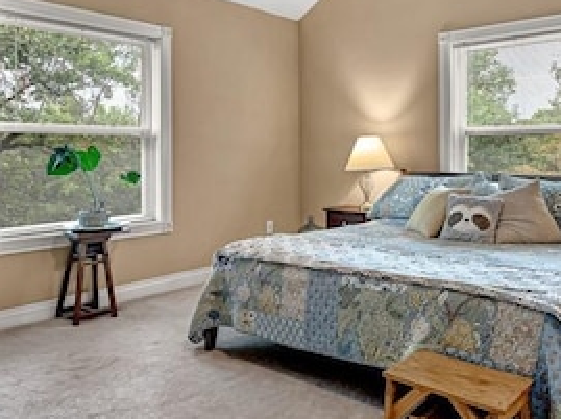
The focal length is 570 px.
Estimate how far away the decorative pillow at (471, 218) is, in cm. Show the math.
Edges: (444, 218), (500, 218)
Real span ≈ 33.3 cm
Span in the image = 500 - 444 = 56 px
Distance from the camera = focal length · real span / span in the image = 570 · 33.3 / 56 = 338.9 cm
